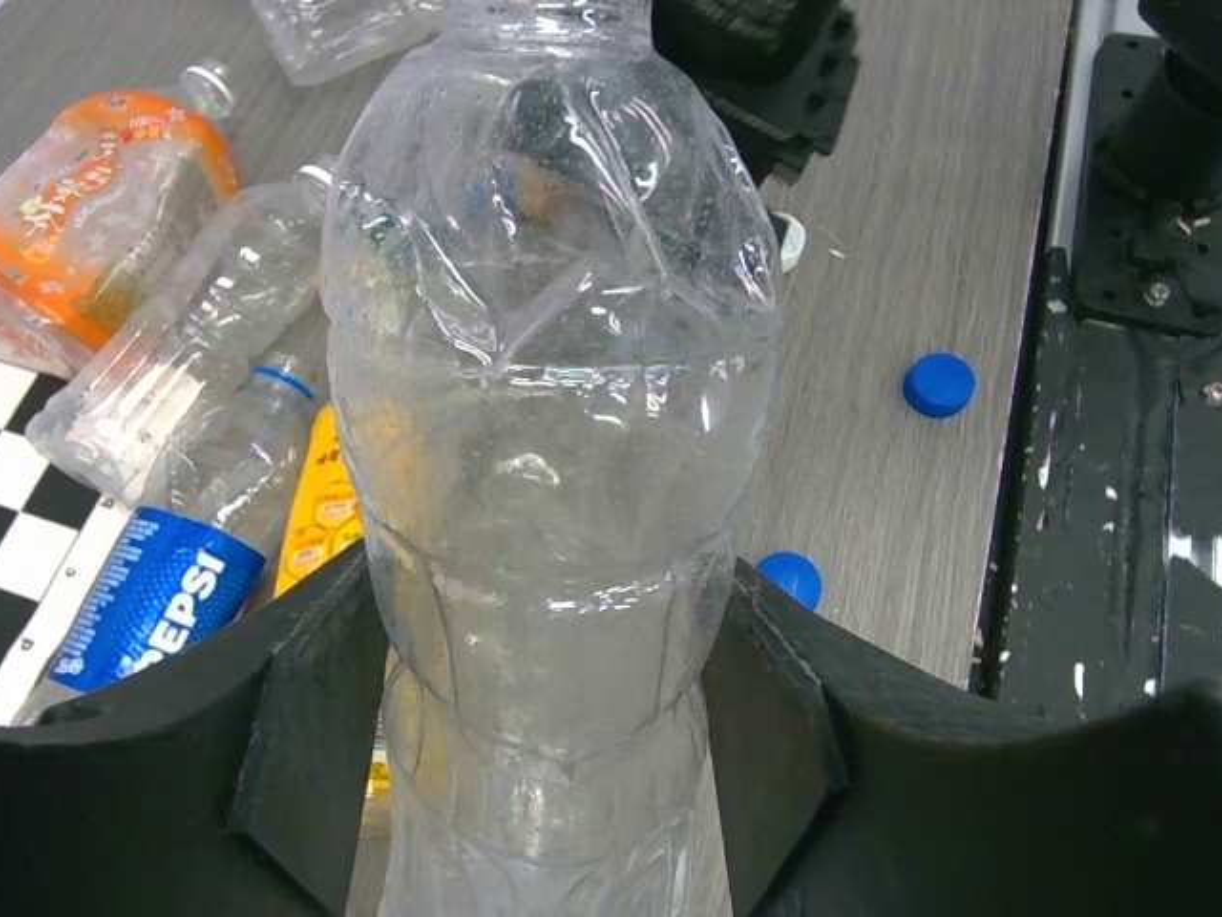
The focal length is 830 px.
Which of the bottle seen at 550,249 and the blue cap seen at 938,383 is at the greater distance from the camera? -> blue cap
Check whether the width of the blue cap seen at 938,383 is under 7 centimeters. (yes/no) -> yes
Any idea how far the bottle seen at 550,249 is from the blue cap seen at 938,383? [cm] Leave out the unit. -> 35.0
